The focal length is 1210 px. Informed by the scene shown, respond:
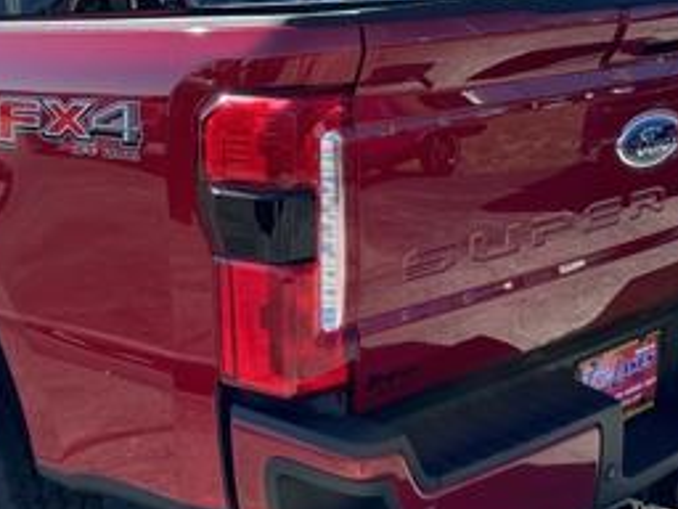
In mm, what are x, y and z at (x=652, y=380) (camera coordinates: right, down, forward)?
(711, 289, 2907)

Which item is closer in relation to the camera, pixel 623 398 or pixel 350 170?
pixel 350 170

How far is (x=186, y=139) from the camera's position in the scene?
202cm

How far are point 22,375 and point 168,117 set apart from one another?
2.41 feet

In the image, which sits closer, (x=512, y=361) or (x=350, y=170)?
(x=350, y=170)

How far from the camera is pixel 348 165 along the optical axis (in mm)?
1986

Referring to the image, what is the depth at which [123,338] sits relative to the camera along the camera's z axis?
2217 mm

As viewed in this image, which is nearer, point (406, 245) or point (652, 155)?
point (406, 245)

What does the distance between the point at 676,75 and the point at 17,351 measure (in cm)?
155

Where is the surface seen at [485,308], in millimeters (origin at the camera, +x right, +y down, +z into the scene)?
(276, 104, 2374)

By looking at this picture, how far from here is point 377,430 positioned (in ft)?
6.75

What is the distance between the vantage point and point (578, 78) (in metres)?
2.49

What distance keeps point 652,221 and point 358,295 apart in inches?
39.1

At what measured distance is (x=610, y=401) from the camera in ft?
8.04

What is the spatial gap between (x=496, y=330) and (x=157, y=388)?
680mm

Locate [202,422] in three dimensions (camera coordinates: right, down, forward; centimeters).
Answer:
(-24, 30, 214)

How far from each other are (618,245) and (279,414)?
1.00 metres

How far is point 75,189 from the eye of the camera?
2.22 metres

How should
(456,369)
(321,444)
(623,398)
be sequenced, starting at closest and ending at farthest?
(321,444)
(456,369)
(623,398)

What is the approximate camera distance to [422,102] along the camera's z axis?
2.13 meters

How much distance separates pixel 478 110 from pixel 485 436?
1.93 feet

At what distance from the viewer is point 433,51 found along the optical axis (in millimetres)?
2110

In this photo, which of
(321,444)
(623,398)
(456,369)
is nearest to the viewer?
(321,444)
